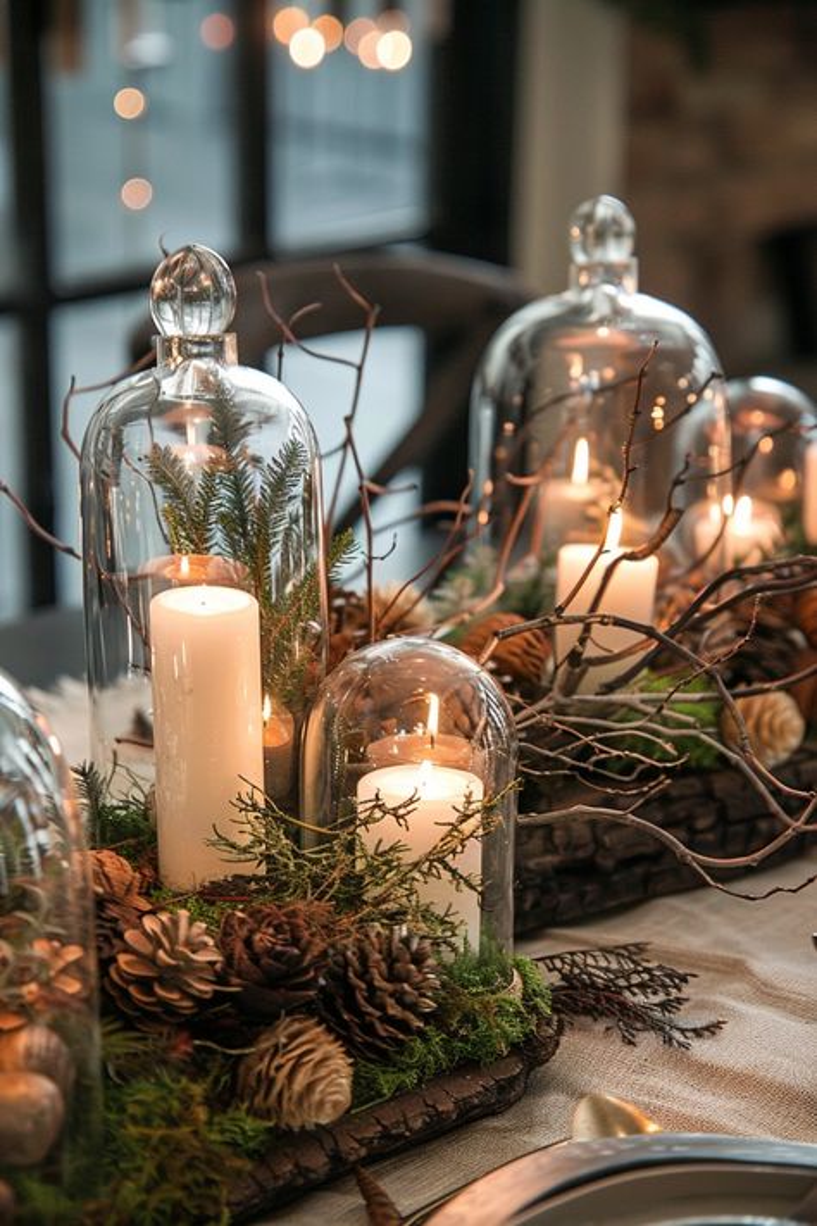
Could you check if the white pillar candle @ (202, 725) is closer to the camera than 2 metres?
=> Yes
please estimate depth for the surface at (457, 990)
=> 1.23 metres
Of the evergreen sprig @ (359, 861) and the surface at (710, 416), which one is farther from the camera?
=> The surface at (710, 416)
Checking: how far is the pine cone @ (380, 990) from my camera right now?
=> 1.19 metres
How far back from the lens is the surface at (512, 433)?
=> 1.82 metres
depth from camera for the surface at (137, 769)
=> 1.43 metres
